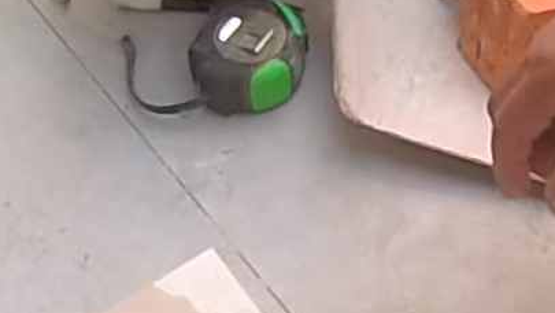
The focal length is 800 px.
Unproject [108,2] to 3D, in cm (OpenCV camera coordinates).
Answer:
(-13.4, -12.3, 64.0)

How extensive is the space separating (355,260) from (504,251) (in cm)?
9.3

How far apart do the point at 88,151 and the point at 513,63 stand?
296 millimetres

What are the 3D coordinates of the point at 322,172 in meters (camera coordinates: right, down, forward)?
(0.031, 0.011, 0.546)

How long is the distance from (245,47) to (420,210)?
0.163 metres

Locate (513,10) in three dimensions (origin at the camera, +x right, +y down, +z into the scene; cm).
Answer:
(15.2, -9.4, 51.1)

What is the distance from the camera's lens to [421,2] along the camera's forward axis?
60.2cm

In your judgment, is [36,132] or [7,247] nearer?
[7,247]

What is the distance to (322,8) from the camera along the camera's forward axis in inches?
24.95

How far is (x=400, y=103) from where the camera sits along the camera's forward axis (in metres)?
0.538

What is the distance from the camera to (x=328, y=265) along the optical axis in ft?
1.656

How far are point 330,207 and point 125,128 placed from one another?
0.157 metres

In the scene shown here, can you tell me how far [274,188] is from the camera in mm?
543

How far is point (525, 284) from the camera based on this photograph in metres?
0.488

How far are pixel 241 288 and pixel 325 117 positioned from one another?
0.147m

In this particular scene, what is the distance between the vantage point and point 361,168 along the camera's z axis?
0.545 m

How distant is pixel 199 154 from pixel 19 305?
15.0cm

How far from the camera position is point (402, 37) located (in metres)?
0.578

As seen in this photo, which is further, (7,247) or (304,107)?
(304,107)

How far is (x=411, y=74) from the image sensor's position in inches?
22.01
